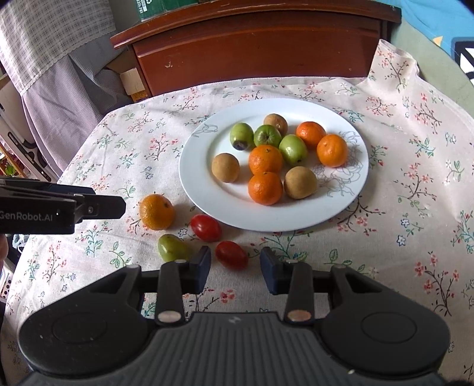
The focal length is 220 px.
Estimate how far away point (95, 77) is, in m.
0.429
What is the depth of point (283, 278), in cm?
9.5
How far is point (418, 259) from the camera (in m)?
0.130
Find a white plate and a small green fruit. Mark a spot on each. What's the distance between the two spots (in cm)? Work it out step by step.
White plate: at (207, 184), depth ≈ 21.3 cm
Small green fruit: at (171, 248), depth ≈ 16.6 cm
Offset across the image ≈ 5.7 cm
Depth offset = 21.3 − 16.6 = 4.7 cm
Distance = √(offset across the image² + depth offset²) = √(5.7² + 4.7²) = 7.4 cm
